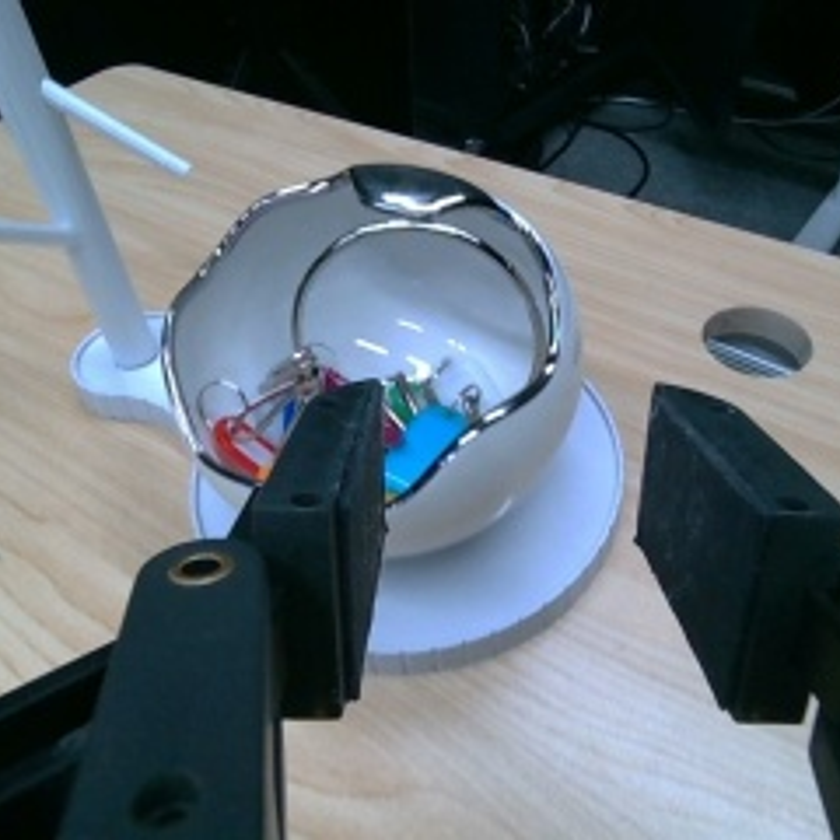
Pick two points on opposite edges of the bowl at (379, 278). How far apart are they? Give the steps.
Real size: about 13.5 cm
Opposite edges: (187, 286), (571, 417)
Size in pixels = sqrt((571 - 187)^2 + (417 - 286)^2) = 406 px
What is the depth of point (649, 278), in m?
0.390
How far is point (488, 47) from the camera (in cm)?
152.3
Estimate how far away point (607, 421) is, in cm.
30.7
